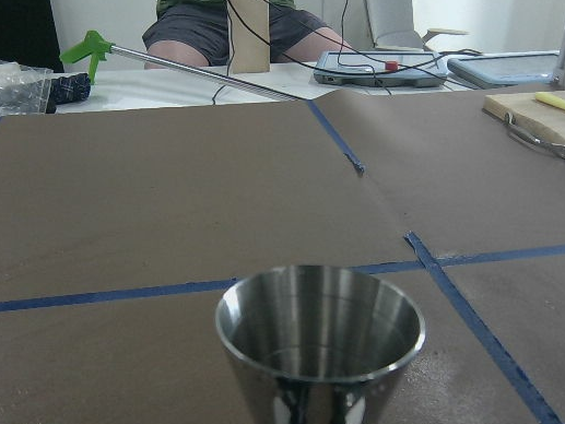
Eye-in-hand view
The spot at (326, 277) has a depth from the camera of 6.9 inches.
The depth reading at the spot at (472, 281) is 13.2 inches.
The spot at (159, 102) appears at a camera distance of 41.1 inches.
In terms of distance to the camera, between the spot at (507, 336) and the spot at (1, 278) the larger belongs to the spot at (1, 278).
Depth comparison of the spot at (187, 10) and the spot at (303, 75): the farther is the spot at (187, 10).
